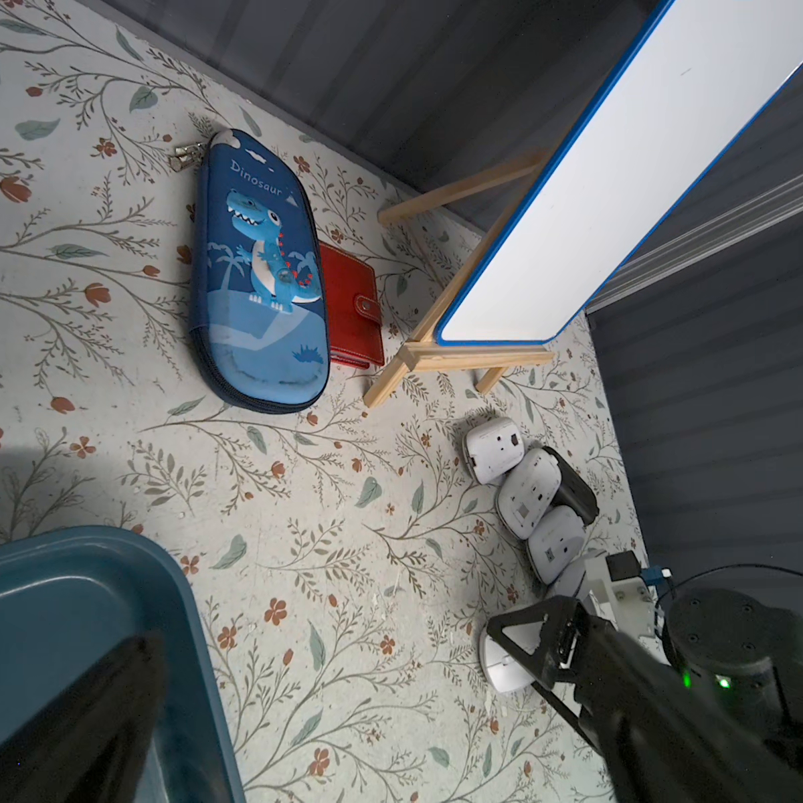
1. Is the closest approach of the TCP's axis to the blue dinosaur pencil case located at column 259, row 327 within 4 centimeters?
no
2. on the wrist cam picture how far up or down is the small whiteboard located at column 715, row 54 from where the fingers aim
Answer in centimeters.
up 14.3 centimeters
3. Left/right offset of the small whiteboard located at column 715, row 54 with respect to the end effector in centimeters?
right 21.9 centimeters
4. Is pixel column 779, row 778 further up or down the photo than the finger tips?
down
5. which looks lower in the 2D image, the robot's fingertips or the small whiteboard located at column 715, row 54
the robot's fingertips
